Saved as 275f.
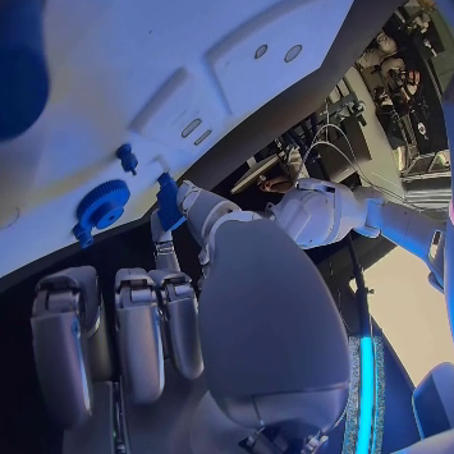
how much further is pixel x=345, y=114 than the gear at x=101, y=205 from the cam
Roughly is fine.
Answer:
0.97 m
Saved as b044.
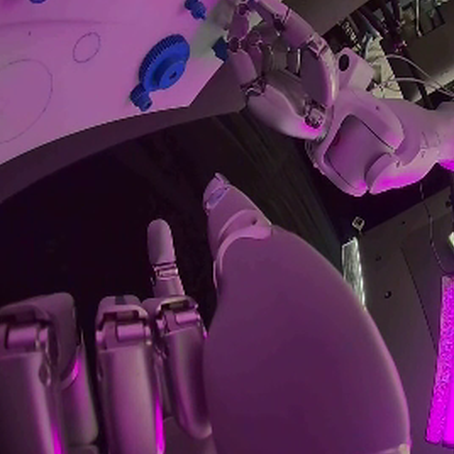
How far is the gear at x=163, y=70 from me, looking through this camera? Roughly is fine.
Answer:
0.22 m
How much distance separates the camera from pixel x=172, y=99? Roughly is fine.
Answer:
0.33 m
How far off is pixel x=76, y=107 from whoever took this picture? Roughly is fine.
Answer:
0.18 m
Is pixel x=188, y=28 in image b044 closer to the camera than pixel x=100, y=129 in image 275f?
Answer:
No
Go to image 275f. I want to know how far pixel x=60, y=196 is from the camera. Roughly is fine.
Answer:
0.10 m
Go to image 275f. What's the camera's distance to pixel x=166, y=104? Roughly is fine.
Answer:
0.11 m
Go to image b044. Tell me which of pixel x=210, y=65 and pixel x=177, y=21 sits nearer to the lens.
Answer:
Pixel x=177, y=21
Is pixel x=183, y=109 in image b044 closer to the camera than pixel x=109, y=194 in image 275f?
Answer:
No
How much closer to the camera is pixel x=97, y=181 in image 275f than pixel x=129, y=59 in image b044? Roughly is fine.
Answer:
0.06 m
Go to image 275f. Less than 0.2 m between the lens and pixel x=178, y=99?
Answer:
Yes
